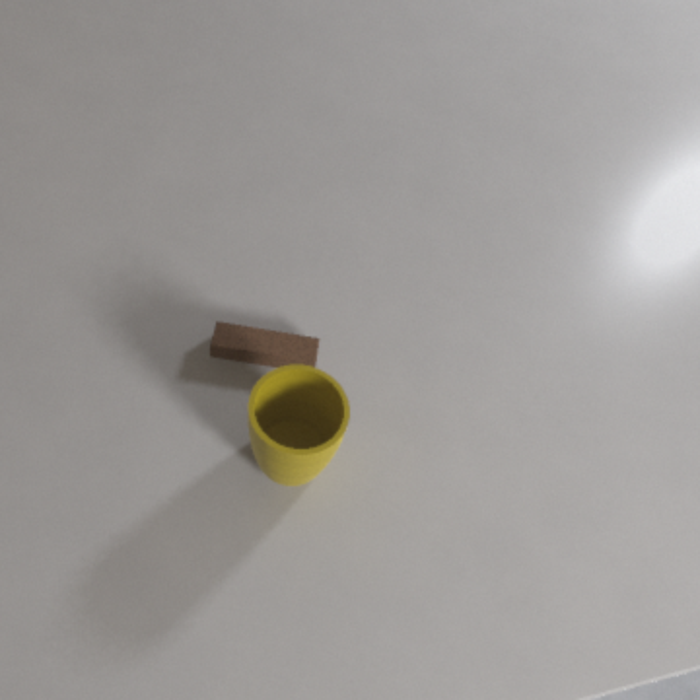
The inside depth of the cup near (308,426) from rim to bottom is 6.7 cm.
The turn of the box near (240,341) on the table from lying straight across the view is 6 degrees.
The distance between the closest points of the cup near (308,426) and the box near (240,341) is 4.5 cm.
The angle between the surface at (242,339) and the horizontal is 2 degrees.
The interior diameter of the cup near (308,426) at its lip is 6.3 cm.
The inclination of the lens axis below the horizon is 55 degrees.
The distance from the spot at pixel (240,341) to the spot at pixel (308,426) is 9.2 cm.
